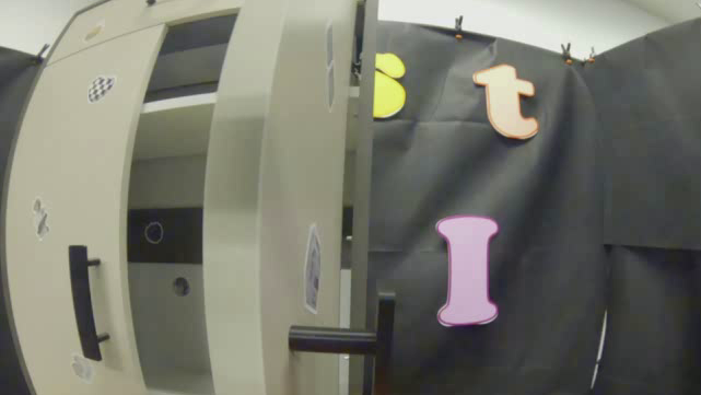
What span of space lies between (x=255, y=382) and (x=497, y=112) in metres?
1.026

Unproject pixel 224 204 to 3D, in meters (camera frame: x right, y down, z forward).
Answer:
(-0.038, 0.001, 0.103)

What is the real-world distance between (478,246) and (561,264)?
26.6 cm

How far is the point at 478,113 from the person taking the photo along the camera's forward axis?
0.945 m

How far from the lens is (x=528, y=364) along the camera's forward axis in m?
0.810

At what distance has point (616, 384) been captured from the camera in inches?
25.71

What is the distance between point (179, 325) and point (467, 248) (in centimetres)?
74.0

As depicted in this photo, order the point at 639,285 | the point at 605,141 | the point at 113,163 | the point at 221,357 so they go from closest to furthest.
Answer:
the point at 221,357
the point at 113,163
the point at 639,285
the point at 605,141

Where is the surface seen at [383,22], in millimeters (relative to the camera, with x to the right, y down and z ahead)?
(94, -677, 1035)

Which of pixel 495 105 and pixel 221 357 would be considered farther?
pixel 495 105

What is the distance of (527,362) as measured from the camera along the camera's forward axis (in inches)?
31.96

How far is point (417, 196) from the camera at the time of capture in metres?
0.908

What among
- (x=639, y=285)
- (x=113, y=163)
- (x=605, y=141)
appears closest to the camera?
(x=113, y=163)

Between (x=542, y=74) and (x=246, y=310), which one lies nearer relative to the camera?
(x=246, y=310)

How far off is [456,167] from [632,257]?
1.880 ft

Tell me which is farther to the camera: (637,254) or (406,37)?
(406,37)

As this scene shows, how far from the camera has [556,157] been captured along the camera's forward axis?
91.1 cm

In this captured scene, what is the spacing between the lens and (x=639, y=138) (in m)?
0.730

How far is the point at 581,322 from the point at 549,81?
86.3cm

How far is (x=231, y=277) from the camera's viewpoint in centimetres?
9.9

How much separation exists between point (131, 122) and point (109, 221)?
133 mm

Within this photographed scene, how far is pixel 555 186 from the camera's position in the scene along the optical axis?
0.899 metres

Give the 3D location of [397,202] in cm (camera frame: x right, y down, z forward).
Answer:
(12.2, 1.4, 91.0)
